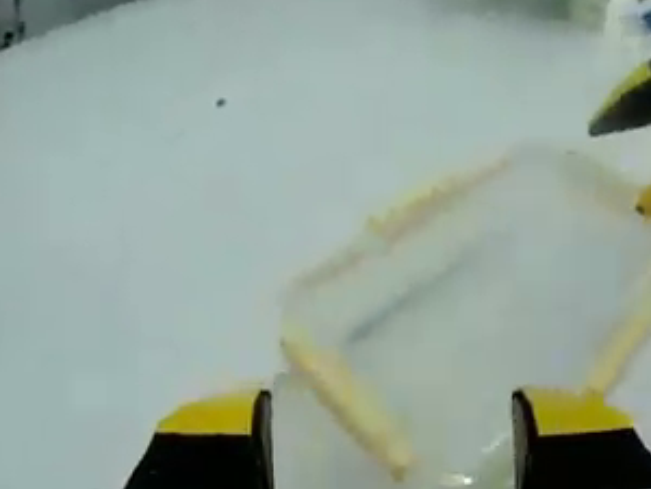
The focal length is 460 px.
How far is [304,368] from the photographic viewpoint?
0.22 metres

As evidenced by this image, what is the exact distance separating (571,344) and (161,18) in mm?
764

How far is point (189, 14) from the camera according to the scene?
68.9 centimetres

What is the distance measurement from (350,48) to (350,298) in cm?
36.0

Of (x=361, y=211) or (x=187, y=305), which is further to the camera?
(x=361, y=211)

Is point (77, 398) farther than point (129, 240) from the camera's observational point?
No

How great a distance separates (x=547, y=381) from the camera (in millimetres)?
201

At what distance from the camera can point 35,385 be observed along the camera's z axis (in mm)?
219

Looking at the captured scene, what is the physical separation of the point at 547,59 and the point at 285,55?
1.027 ft

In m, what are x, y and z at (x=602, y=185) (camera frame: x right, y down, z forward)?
(0.206, -0.039, 0.299)

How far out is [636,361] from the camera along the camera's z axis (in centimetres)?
19.7

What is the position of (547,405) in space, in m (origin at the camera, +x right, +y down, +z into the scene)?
(0.047, 0.037, 0.088)

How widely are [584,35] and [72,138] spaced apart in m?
0.66

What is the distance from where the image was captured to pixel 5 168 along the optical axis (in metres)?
0.39

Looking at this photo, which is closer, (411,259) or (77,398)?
(77,398)

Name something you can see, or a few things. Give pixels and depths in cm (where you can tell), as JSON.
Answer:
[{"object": "clear plastic food container", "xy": [476, 307]}, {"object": "white table", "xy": [96, 198], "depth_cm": 33.4}]

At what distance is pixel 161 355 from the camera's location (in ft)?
0.77

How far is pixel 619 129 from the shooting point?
0.644ft
